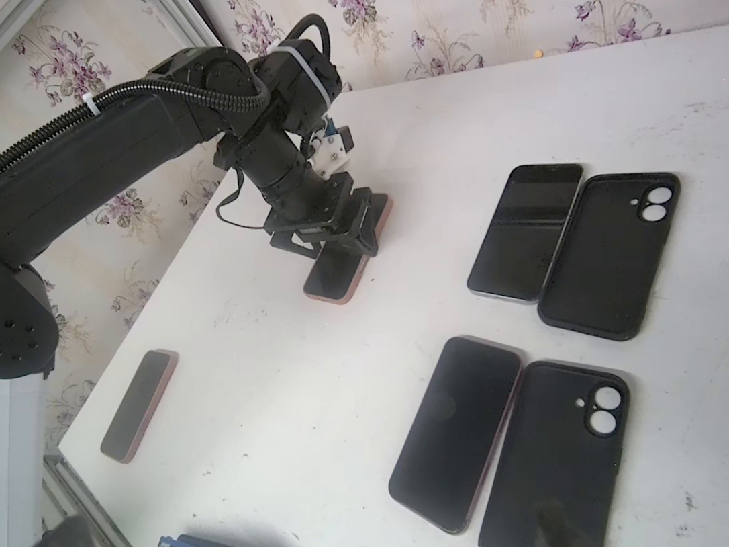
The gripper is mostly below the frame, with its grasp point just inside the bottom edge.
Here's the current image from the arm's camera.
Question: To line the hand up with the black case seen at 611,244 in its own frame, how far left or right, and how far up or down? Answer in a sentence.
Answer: To line the gripper up with the black case seen at 611,244 in its own frame, it should move 10.4 inches right and 2.5 inches down.

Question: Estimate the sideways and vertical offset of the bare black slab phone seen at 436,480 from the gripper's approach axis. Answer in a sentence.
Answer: Move the gripper 4.2 inches right and 8.5 inches down.

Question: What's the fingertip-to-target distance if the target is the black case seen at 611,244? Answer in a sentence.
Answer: The gap is 15.9 inches.

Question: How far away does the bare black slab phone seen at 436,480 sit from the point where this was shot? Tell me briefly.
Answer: Looks like 14.6 inches.

